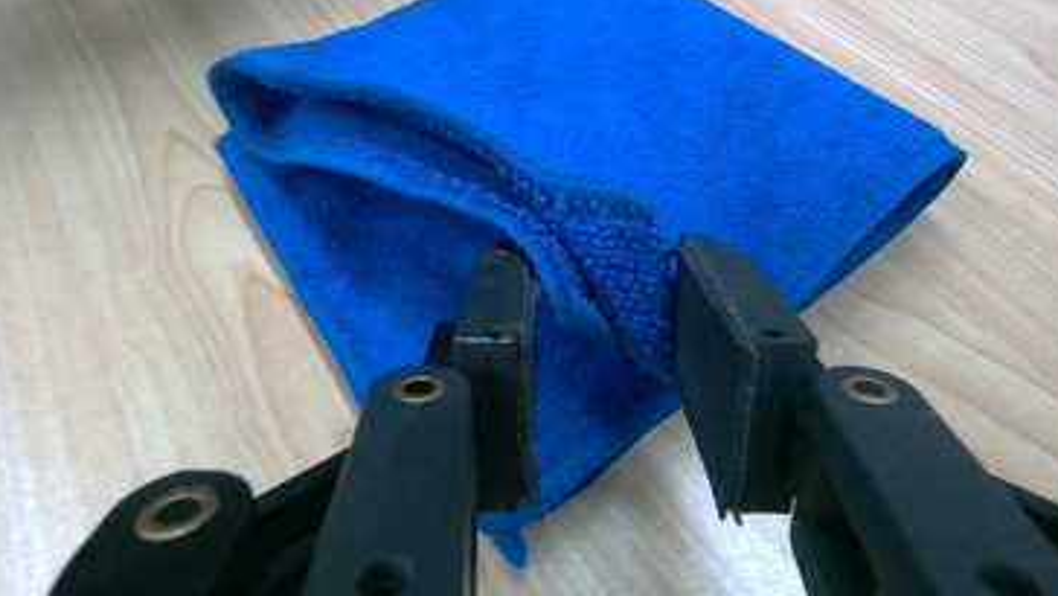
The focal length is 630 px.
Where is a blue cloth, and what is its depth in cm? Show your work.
Position in the image: (559, 109)
Edge pixels: (323, 337), (726, 12)
Size in pixels = sqrt((726 - 323)^2 + (337 - 12)^2) = 518 px
Actual size: about 14.4 cm
Distance = focal length * actual size / size in pixels = 630 * 14.4 / 518 = 17.5 cm
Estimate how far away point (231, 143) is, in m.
0.19
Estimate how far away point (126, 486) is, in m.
0.14
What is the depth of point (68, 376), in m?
0.16
